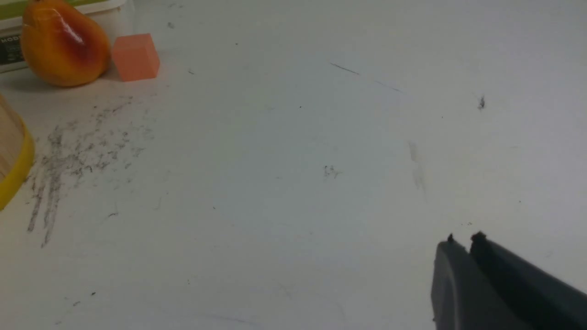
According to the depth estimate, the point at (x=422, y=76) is 40 centimetres from the camera.
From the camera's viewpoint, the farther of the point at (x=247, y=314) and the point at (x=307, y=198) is the point at (x=307, y=198).
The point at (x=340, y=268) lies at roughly 26 centimetres from the camera.
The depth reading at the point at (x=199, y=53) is 48 centimetres.
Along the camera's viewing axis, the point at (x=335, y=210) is 29 centimetres out.
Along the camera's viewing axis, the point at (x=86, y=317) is 25 centimetres out.
